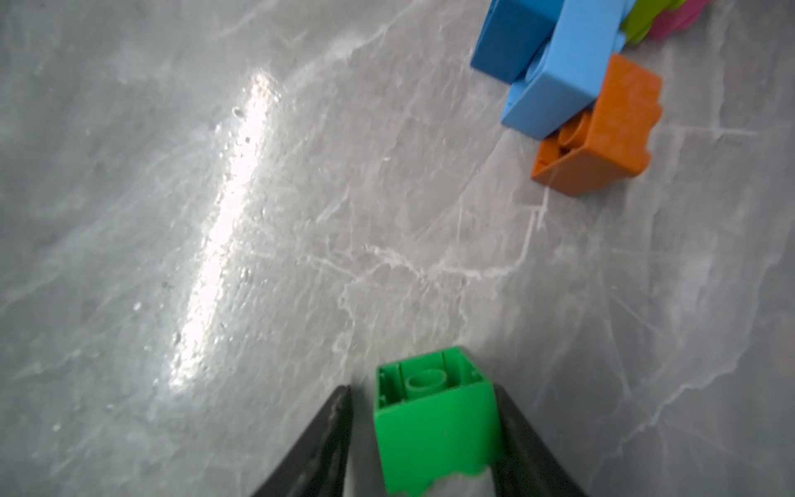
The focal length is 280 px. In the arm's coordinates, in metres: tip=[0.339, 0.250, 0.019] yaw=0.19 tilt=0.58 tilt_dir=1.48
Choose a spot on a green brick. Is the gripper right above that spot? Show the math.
Green brick: pixel (435, 430)
Spot straight below the gripper: (412, 400)
Offset right in the image: about 0.000 m
Offset up in the image: about 0.006 m (measured in the arm's xy plane; from this camera angle, the point appears below the landing spot)
Image right, in the arm's axes = (cos(yaw), sin(yaw)) = (cos(0.19), sin(0.19)) = (0.982, 0.189)
Image up, in the arm's axes = (-sin(yaw), cos(yaw)) = (-0.189, 0.982)
Move = offset right * image right + offset up * image up = 0.000 * (0.982, 0.189) + 0.006 * (-0.189, 0.982) = (-0.001, 0.006) m
New position = tip + move = (0.339, 0.250) + (-0.001, 0.006) = (0.338, 0.256) m
Length of the move = sqrt((-0.001)^2 + 0.006^2) = 0.006 m
Lined up (within 0.02 m)? 0.006 < 0.02, so yes
